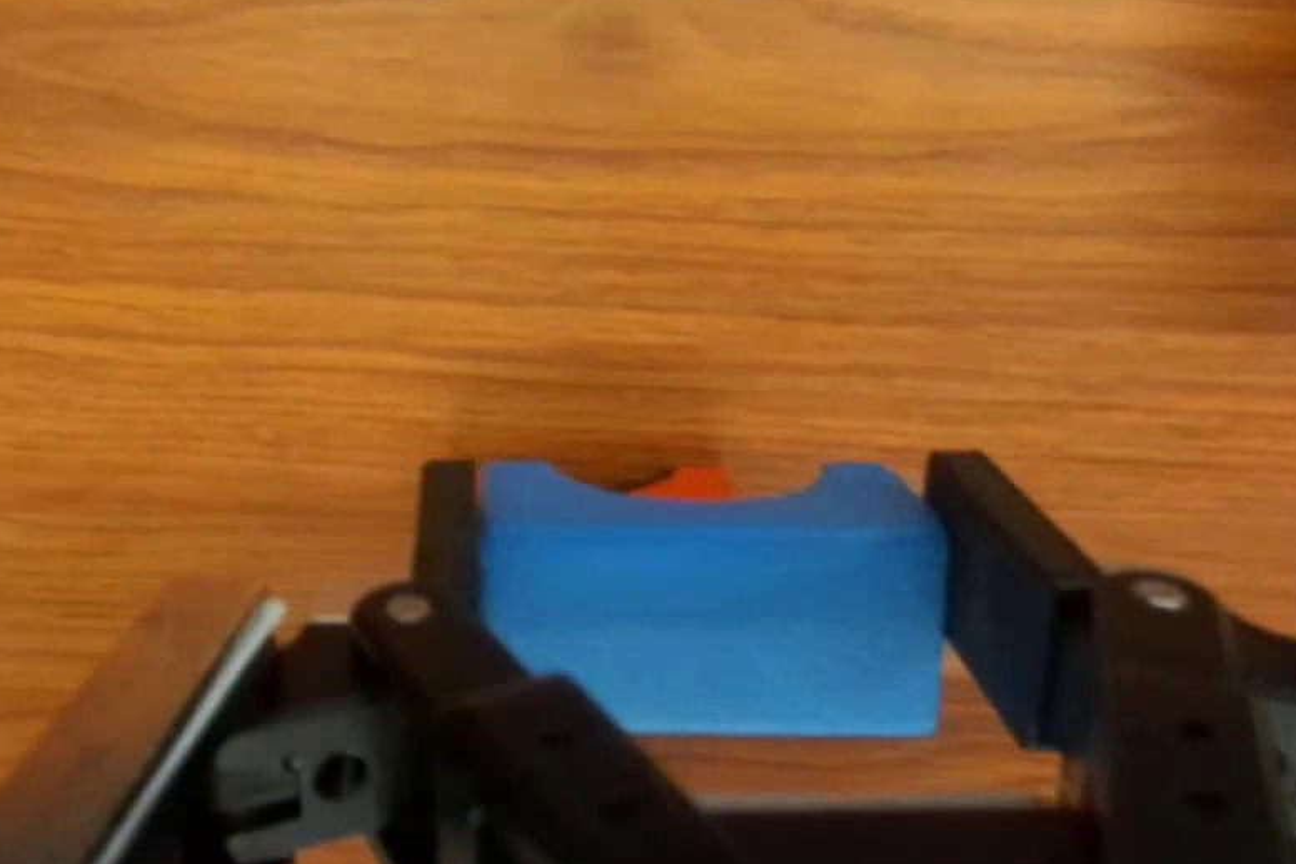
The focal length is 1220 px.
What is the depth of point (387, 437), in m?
0.28
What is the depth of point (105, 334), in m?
0.27
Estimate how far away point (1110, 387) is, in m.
0.27
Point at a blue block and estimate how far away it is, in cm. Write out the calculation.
Pixel: (741, 617)
Opposite edges: (712, 735), (714, 505)
Span in the image = sqrt((714 - 712)^2 + (735 - 505)^2) = 230 px
Actual span: about 3.0 cm
Depth = focal length * actual span / span in the image = 1220 * 3.0 / 230 = 15.9 cm
